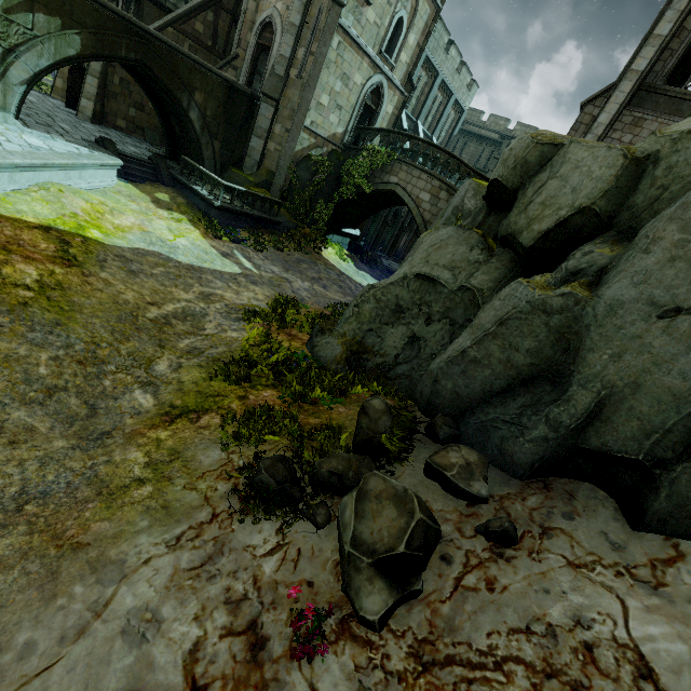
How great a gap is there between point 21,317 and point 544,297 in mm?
8624

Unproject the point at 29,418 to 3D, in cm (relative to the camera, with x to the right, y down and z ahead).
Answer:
(-468, 108, 512)

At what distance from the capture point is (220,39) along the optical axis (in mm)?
22172

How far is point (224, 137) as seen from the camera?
18047 millimetres

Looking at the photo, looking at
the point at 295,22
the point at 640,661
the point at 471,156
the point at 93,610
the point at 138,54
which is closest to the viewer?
the point at 640,661

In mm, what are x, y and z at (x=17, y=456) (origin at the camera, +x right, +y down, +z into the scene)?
(-4327, 1461, 4562)

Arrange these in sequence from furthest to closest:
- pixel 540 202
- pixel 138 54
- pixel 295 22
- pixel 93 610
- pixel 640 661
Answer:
pixel 295 22, pixel 138 54, pixel 540 202, pixel 93 610, pixel 640 661

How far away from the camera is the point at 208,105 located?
16719mm

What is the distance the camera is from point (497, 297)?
5172mm

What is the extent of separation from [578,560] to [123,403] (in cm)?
692

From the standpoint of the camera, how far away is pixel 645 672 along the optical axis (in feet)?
8.94

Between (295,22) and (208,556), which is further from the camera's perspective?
(295,22)

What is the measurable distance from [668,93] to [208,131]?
2077 centimetres

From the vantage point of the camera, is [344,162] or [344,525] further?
[344,162]

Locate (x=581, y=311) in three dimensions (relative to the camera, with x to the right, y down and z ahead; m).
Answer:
(3.00, -0.43, 4.39)

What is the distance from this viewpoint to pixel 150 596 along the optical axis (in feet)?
11.1

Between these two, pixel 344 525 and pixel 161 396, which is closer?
pixel 344 525

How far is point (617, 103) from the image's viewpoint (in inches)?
599

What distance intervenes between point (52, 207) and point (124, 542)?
415 inches

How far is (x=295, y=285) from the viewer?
49.2 feet

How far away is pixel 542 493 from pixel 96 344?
26.1 ft

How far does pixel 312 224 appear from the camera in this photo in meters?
20.7

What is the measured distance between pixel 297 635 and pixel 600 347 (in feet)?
14.5
